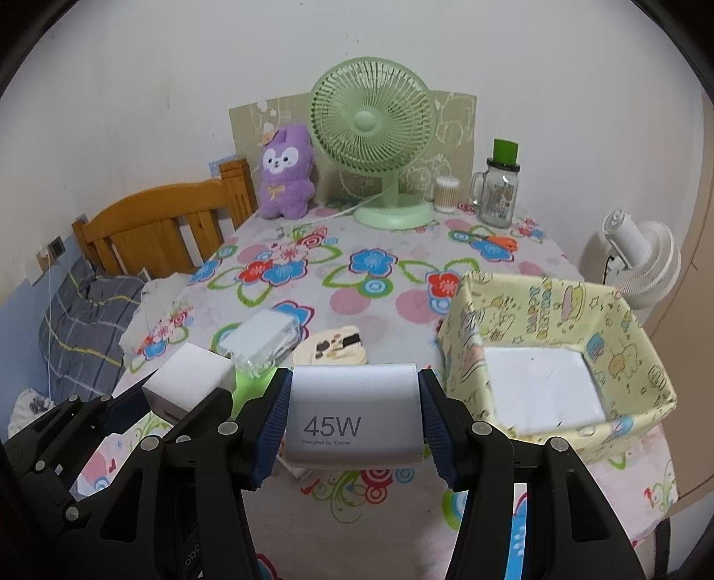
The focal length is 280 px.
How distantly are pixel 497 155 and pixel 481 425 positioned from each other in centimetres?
54.6

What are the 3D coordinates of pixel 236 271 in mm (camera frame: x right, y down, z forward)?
(-203, -60, 441)

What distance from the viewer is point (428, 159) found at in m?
0.577

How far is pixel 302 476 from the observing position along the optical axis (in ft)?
0.614

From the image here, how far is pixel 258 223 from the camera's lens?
59.2cm

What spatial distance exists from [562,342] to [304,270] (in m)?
0.378

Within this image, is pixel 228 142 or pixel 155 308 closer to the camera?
pixel 155 308

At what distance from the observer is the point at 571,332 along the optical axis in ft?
0.794

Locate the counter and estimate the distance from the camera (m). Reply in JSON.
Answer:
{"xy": [379, 312], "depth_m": 0.341}

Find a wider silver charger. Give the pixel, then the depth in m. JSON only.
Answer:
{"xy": [355, 412], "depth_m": 0.104}

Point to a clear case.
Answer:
(263, 341)

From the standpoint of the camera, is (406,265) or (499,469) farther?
(406,265)

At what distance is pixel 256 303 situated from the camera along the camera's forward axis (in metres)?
0.372

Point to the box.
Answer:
(625, 334)

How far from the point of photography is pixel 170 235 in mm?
730

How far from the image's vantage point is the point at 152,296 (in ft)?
1.681

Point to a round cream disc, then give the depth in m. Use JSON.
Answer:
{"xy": [333, 350], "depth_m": 0.272}

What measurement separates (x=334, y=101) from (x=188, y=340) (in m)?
0.422

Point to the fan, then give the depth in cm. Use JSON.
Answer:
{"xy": [373, 120], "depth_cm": 35.0}

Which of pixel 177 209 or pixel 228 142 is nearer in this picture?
pixel 228 142

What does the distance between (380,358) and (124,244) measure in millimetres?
1038

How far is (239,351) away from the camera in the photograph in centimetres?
25.4

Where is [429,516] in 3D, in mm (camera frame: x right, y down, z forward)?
(58, 163, 161)
